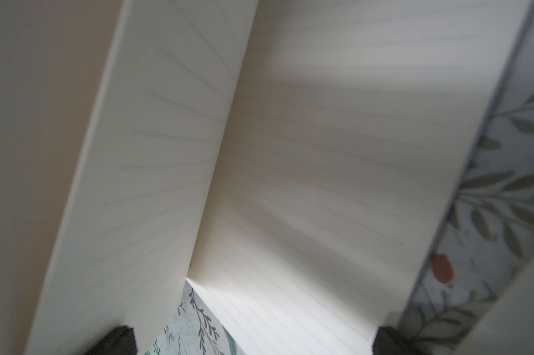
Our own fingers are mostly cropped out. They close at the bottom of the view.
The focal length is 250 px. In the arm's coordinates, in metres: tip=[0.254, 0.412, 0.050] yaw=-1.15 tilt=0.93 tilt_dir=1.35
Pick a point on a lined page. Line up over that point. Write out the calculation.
Lined page: pixel (317, 172)
Going straight down, the gripper lands at: (317, 311)
Error right in the image ≈ 0.002 m
Error up in the image ≈ 0.064 m
Image right, in the arm's axes = (cos(yaw), sin(yaw)) = (cos(-1.15), sin(-1.15)) = (0.408, -0.913)
Image up, in the arm's axes = (-sin(yaw), cos(yaw)) = (0.913, 0.408)
Move = error right · image right + error up · image up = 0.002 · (0.408, -0.913) + 0.064 · (0.913, 0.408) = (0.059, 0.024) m
New position = tip + move = (0.254, 0.412) + (0.059, 0.024) = (0.313, 0.436) m
Distance to move = √(0.059² + 0.024²) = 0.064 m
Lined up before moving (within 0.02 m)? 0.064 ≥ 0.02, so no
